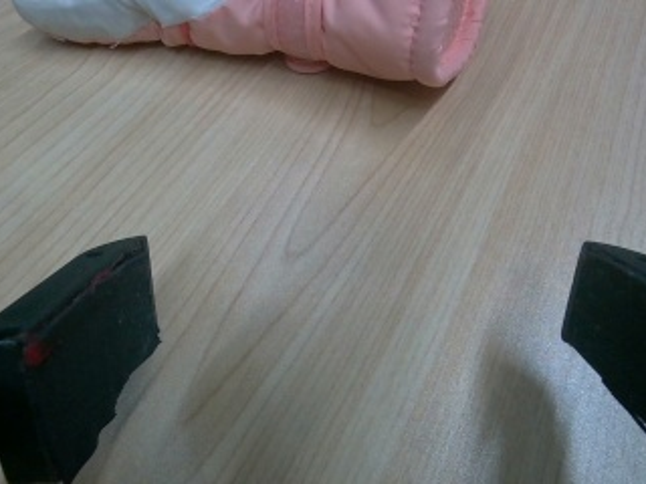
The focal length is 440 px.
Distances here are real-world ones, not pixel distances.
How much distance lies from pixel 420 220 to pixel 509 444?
0.204 feet

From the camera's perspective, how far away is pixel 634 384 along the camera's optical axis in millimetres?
74

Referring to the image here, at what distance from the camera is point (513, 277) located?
0.12 meters

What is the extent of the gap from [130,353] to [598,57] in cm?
18.7

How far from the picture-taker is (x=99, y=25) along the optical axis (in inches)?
6.97

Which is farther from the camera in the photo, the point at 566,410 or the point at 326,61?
the point at 326,61

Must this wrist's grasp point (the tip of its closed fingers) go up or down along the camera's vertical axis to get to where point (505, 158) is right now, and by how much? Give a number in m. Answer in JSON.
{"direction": "up", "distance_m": 0.035}

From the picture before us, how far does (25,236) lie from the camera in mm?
135

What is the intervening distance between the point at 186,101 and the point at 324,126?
0.182 ft

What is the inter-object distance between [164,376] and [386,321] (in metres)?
0.06

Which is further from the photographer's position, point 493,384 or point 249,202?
point 249,202

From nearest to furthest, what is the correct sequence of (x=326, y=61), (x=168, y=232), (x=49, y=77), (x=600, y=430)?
(x=600, y=430), (x=168, y=232), (x=326, y=61), (x=49, y=77)

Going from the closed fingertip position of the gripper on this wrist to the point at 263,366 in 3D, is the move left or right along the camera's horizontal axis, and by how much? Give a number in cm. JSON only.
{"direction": "left", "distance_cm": 2.3}

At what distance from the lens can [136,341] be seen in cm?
8.4

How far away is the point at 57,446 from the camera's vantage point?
0.06m

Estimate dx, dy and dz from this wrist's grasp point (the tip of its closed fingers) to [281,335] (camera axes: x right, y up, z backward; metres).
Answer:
(-0.019, -0.017, 0.001)

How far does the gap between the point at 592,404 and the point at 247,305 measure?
8.6 centimetres

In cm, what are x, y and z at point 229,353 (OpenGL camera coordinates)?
(-2.4, -2.8, -11.1)

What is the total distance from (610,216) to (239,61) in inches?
5.69

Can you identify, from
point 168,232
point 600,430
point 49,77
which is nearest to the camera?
point 600,430

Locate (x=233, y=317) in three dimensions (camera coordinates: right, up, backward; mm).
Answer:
(-24, -20, -117)

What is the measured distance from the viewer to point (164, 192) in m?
0.14

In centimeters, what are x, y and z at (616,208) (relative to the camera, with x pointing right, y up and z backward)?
(8.6, 1.0, -12.8)

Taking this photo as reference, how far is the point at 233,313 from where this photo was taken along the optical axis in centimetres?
11.7

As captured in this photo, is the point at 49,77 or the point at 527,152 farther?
the point at 49,77

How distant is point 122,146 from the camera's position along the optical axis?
0.15 meters

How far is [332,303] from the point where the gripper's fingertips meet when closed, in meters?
0.01
